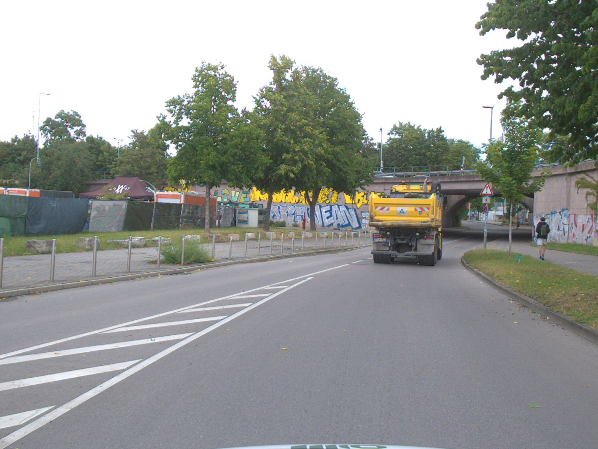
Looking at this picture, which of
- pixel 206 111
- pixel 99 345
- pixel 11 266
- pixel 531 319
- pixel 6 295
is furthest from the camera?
pixel 206 111

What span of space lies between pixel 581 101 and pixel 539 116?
1107mm

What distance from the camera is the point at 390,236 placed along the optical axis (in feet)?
77.1

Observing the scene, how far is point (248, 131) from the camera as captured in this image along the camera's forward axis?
3428cm

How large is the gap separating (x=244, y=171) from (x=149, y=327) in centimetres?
2873

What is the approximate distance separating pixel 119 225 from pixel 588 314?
30225 mm

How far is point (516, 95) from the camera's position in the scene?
1207 cm

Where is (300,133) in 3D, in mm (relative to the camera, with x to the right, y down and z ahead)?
(134, -6456, 44755)

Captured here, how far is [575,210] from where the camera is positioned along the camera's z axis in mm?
43020

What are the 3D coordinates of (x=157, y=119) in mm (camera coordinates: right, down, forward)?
(-8138, -5703, 34666)

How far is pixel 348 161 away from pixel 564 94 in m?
37.4

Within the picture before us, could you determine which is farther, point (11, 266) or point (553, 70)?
point (11, 266)

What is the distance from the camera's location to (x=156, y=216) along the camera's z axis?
3979cm

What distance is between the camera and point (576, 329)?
9190 millimetres

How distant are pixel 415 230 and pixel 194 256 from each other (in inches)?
345

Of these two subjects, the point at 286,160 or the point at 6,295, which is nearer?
the point at 6,295

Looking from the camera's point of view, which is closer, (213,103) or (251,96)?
(213,103)

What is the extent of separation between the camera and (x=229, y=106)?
3852cm

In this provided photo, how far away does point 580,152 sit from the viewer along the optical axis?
41.7 ft

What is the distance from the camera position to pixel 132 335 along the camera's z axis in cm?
795

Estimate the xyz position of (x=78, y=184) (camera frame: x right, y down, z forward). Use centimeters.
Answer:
(-2669, -462, 7341)

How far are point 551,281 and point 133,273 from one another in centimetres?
1051

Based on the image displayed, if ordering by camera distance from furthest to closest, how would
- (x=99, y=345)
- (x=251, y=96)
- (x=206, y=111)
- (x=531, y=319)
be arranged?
(x=251, y=96)
(x=206, y=111)
(x=531, y=319)
(x=99, y=345)
